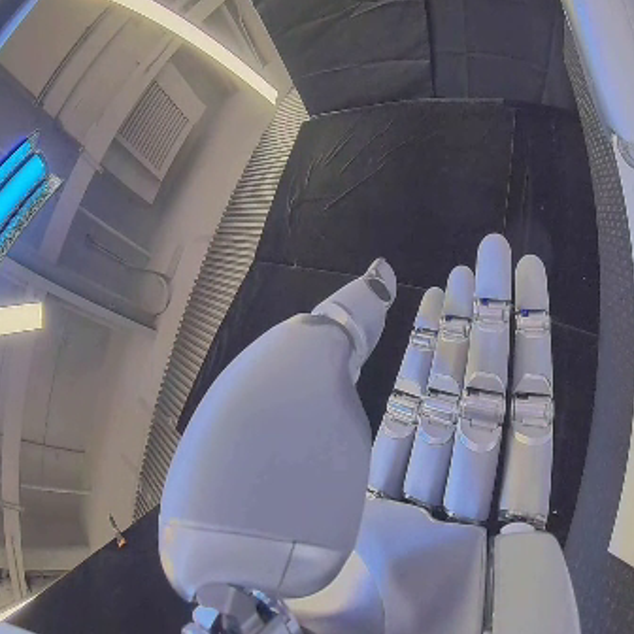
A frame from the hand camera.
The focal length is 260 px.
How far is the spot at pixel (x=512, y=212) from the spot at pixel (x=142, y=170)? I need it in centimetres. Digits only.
197
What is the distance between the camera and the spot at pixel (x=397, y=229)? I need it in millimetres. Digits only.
792
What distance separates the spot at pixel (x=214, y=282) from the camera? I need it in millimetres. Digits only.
1300
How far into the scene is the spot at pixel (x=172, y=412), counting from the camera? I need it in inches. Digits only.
48
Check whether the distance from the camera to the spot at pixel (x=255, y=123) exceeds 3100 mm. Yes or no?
no
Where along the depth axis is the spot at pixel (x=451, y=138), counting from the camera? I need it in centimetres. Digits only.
80
